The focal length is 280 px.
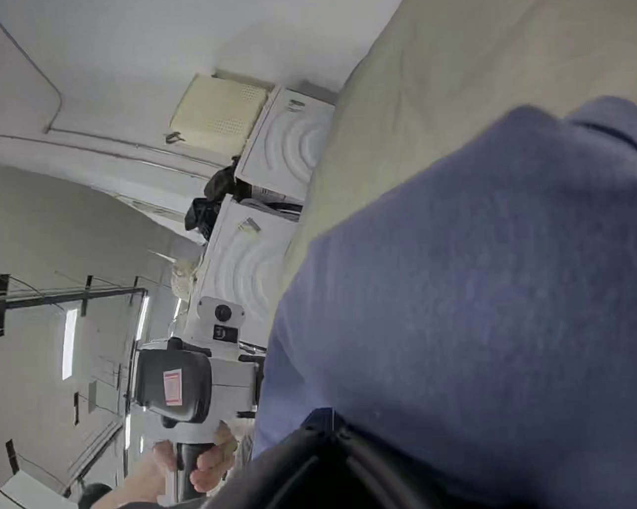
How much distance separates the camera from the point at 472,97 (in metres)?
0.128

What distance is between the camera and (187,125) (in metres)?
1.316

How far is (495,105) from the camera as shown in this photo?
10.7 centimetres

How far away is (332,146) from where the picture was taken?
748mm

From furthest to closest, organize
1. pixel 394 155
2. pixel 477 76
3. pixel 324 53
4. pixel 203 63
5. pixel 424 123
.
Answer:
1. pixel 203 63
2. pixel 324 53
3. pixel 394 155
4. pixel 424 123
5. pixel 477 76

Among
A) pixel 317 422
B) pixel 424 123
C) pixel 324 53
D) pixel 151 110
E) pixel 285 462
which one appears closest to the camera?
pixel 285 462

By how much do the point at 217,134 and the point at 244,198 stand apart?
0.438 metres

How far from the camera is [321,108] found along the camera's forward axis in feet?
4.286

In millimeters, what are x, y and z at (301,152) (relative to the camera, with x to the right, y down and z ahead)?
(-81, -470, 1251)

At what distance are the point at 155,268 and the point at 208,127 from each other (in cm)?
259.9

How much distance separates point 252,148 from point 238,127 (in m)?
0.268

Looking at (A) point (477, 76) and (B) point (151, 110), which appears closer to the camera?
(A) point (477, 76)

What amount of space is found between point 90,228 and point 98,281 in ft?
2.145

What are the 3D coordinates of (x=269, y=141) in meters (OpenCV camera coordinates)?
(-0.228, -0.525, 1.233)

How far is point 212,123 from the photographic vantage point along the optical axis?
1.340 m

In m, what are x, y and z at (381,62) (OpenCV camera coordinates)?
(0.116, -0.383, 0.467)

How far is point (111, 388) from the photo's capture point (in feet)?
8.941

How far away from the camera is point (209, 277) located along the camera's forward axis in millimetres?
1119

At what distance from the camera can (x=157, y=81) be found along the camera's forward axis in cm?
154.2

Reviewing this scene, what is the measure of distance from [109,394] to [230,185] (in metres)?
3.420

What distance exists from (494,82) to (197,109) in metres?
1.593

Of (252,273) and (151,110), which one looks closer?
(252,273)

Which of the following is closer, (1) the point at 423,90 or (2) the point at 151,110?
(1) the point at 423,90
